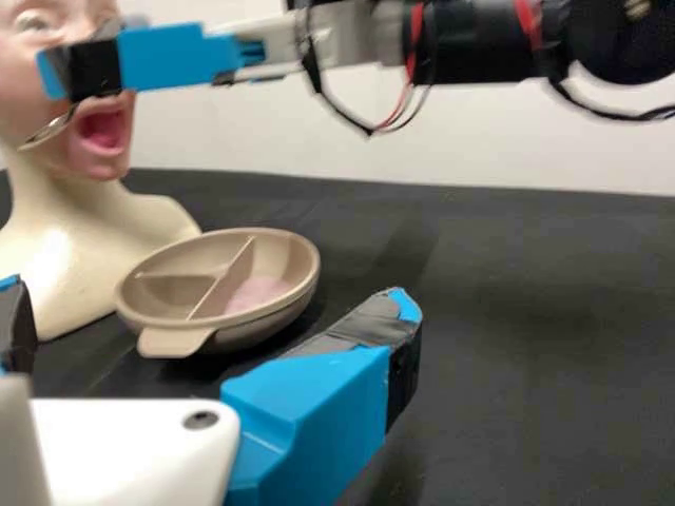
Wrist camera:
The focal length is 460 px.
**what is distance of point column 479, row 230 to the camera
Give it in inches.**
18.7 inches

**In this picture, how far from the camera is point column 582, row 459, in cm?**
24.5 centimeters

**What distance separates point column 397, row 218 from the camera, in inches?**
20.3 inches

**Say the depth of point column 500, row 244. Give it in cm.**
44.4 centimeters

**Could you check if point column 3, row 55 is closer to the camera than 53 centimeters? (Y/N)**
Y

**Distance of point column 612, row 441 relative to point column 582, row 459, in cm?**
2.2 centimeters

